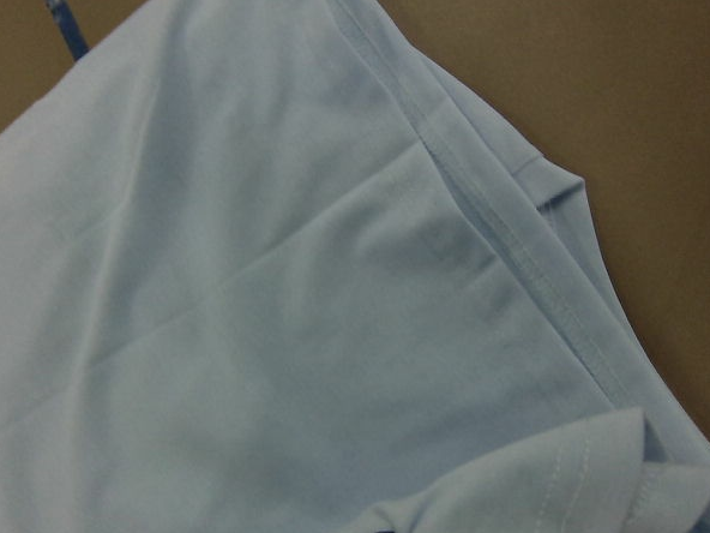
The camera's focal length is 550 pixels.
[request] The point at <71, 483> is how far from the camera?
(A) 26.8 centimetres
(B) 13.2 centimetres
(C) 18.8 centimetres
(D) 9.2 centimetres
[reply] A
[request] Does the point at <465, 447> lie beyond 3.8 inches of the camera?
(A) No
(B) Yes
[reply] B
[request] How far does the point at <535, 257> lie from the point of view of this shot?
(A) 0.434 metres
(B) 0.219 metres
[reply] B
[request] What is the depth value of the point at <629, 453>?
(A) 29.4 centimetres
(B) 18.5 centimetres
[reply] B
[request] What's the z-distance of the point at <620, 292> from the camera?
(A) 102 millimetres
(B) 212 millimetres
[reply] B
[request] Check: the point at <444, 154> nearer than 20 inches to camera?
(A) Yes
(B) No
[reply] A
